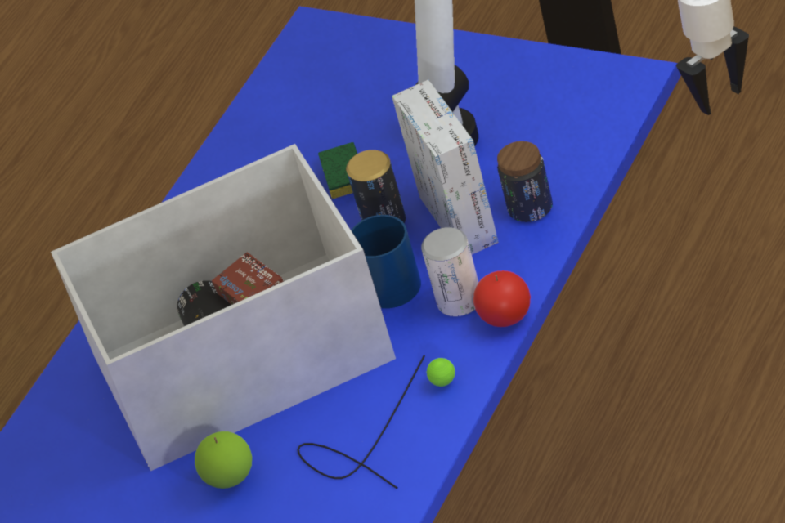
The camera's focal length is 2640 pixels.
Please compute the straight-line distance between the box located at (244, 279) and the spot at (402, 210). about 30 cm
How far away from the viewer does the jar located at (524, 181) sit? about 382 cm
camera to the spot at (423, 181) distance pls about 389 cm
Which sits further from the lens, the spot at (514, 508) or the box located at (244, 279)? the spot at (514, 508)
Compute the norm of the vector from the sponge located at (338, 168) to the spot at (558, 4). about 116 cm
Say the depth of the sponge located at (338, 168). about 402 cm
